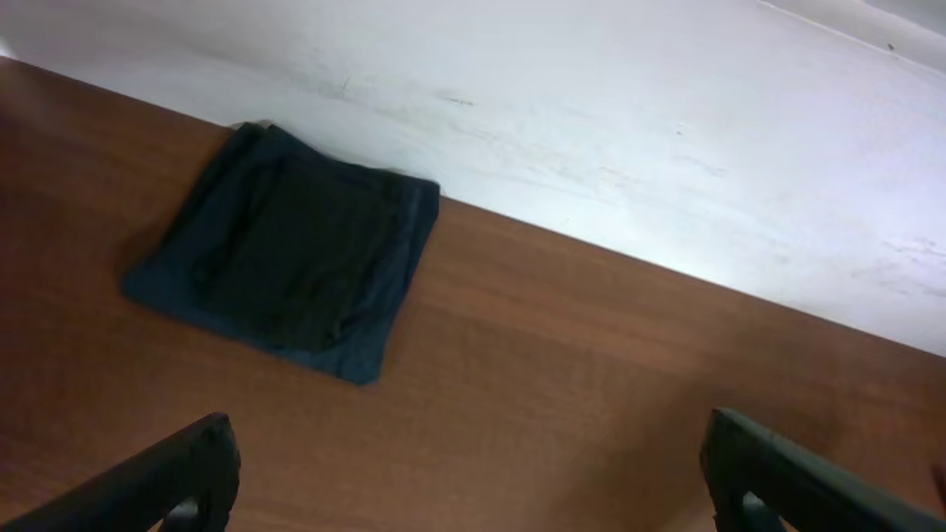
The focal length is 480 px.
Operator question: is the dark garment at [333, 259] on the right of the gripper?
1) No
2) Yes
1
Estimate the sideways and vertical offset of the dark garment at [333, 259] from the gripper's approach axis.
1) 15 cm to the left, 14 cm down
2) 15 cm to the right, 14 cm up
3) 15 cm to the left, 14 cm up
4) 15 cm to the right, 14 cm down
1
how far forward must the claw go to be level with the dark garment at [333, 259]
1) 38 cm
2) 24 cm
1
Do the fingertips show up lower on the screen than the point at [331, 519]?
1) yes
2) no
2
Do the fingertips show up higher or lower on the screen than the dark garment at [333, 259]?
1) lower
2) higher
1
